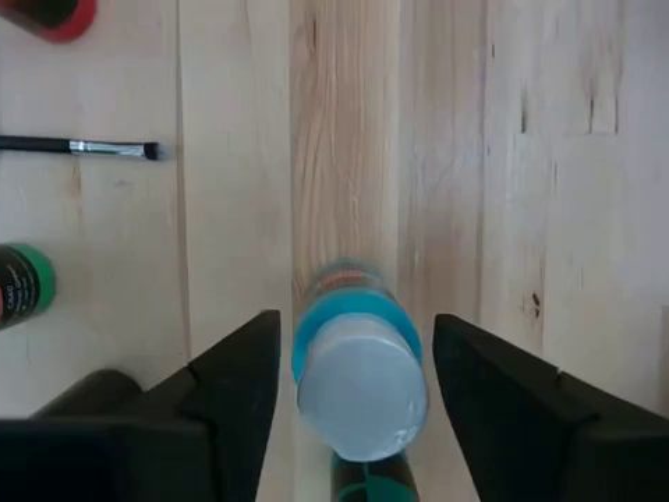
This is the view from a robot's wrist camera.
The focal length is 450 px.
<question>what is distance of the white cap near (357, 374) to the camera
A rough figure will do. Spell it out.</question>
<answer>four inches</answer>
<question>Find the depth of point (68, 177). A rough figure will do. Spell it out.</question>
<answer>seven inches</answer>
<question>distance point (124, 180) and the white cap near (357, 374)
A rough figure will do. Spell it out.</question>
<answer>six inches</answer>
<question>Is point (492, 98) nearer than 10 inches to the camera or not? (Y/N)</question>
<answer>Y</answer>
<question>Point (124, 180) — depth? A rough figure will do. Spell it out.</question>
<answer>seven inches</answer>
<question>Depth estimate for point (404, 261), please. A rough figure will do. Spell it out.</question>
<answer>seven inches</answer>
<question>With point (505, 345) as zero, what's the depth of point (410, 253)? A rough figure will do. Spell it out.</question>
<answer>four inches</answer>
